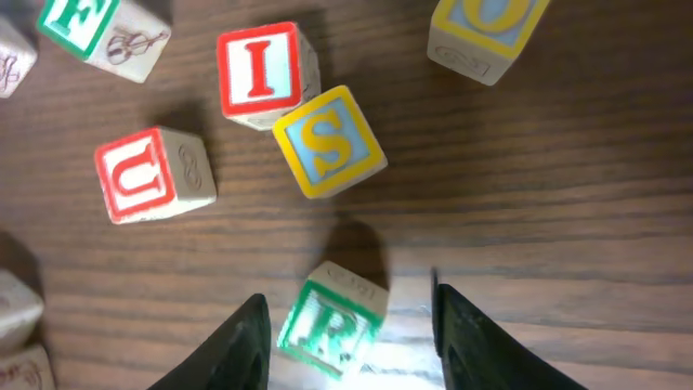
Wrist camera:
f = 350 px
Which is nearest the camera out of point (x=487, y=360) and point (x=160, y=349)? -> point (x=487, y=360)
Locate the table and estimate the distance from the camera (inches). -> (x=563, y=217), 5.3 in
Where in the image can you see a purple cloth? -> purple cloth not found
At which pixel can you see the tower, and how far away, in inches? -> no tower visible
